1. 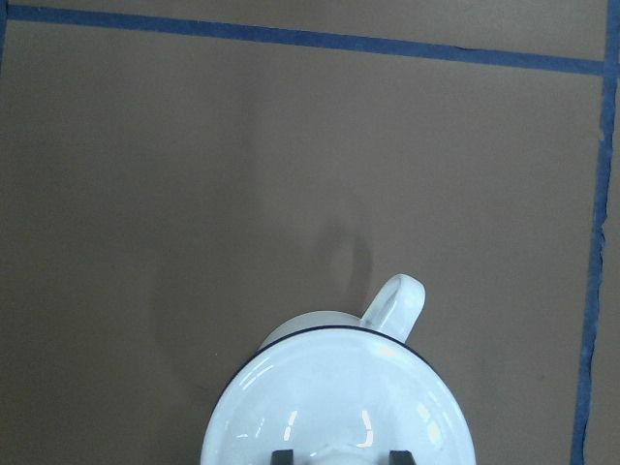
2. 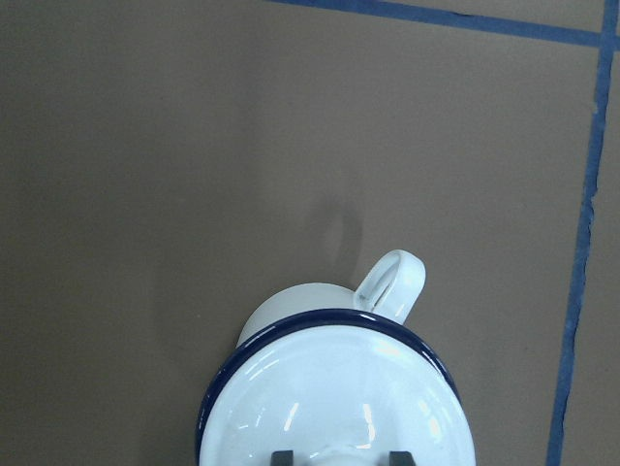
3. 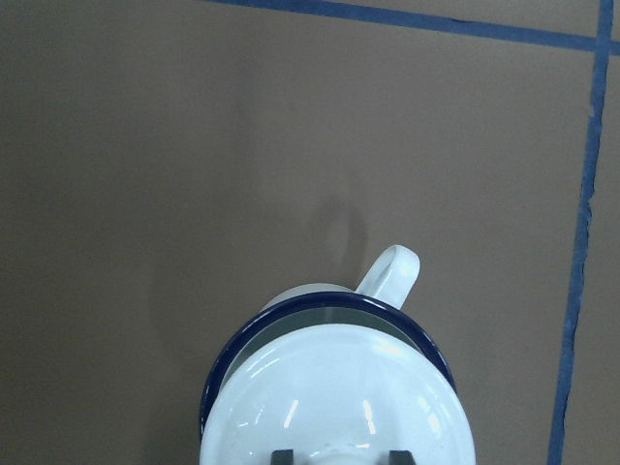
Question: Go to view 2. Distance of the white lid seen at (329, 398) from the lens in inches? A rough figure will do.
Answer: 6 inches

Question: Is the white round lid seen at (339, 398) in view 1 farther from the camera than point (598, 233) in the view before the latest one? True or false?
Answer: false

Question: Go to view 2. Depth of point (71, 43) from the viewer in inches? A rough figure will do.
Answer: 11 inches

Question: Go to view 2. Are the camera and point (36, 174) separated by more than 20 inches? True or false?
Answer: false

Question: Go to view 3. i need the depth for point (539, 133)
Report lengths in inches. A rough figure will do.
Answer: 11 inches

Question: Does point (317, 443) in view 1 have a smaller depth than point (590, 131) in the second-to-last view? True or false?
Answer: true

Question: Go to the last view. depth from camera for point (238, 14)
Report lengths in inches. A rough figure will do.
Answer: 11 inches

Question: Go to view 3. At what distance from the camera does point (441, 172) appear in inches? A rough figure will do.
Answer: 11 inches

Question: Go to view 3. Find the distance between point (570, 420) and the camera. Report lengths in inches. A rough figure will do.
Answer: 11 inches

